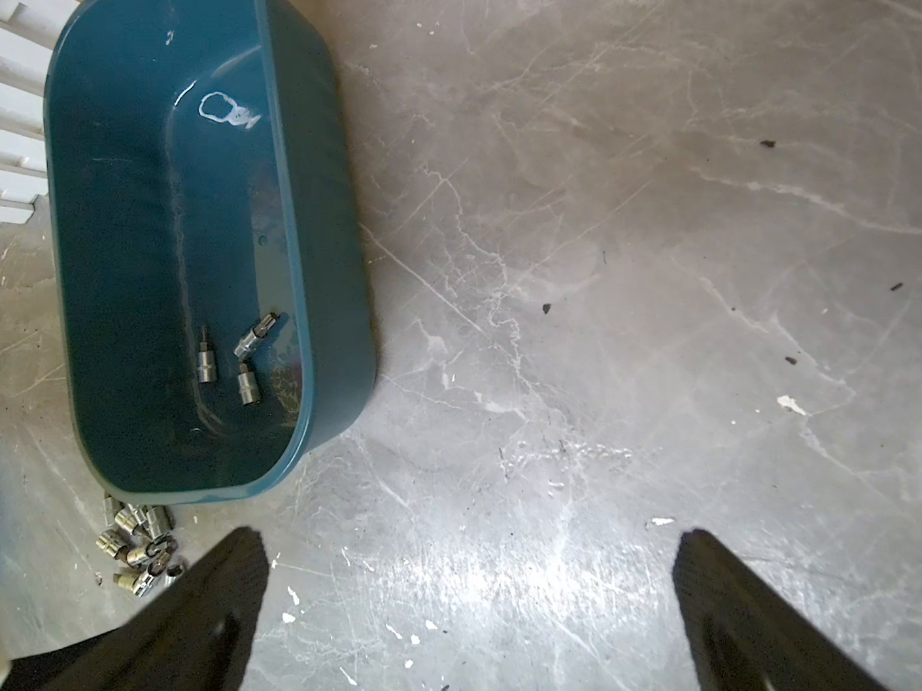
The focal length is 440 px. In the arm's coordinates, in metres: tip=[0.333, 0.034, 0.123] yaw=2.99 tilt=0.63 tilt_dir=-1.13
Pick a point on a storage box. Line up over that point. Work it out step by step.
Storage box: at (118, 179)
Where the gripper would land: (559, 428)
Offset right in the image ≈ -0.262 m
Offset up in the image ≈ 0.128 m
Image right, in the arm's axes = (cos(yaw), sin(yaw)) = (cos(2.99), sin(2.99)) = (-0.989, 0.151)
Image up, in the arm's axes = (-sin(yaw), cos(yaw)) = (-0.151, -0.989)
Move = offset right × image right + offset up × image up = -0.262 × (-0.989, 0.151) + 0.128 × (-0.151, -0.989) = (0.240, -0.166) m
Goal = tip + move = (0.333, 0.034) + (0.240, -0.166) = (0.573, -0.132) m
Length of the move = √(0.240² + (-0.166)²) = 0.292 m
Lined up before the move (within 0.02 m)? 0.292 ≥ 0.02, so no
